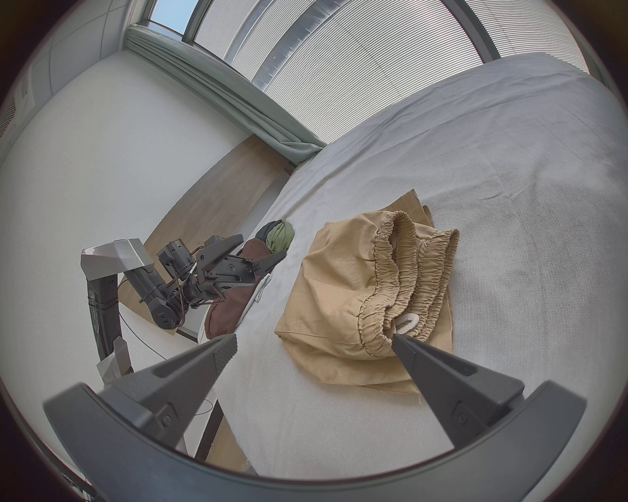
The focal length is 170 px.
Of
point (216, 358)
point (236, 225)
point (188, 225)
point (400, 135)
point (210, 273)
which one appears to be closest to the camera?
point (216, 358)

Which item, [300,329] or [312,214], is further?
[312,214]

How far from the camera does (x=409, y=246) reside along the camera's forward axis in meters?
0.167

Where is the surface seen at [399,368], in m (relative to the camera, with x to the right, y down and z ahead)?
(0.080, 0.107, 0.127)

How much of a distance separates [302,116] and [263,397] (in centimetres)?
146.5

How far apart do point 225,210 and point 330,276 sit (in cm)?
97.4

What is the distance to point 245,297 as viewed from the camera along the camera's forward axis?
0.465m

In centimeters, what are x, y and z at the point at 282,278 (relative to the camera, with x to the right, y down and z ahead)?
(-7.7, 6.8, 42.0)

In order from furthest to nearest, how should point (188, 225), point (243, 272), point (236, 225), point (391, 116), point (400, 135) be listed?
point (236, 225) → point (188, 225) → point (391, 116) → point (400, 135) → point (243, 272)

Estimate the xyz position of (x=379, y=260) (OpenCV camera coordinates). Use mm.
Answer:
(73, 10, 179)

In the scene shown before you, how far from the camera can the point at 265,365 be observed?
272 mm

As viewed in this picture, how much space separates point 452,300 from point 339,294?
0.127 meters

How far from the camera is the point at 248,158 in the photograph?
1126mm

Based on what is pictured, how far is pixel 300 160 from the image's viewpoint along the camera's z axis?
1.243 m

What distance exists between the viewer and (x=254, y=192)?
1.123 meters

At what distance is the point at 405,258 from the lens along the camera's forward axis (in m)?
0.168

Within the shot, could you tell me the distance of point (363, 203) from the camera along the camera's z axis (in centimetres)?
34.8

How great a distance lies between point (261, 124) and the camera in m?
1.032

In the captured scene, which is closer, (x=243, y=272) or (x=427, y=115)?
(x=243, y=272)

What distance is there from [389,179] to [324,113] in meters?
1.041

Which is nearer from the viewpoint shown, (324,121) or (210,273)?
(210,273)

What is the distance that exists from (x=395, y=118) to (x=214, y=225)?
1.075 m

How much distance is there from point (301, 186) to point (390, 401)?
0.860 m
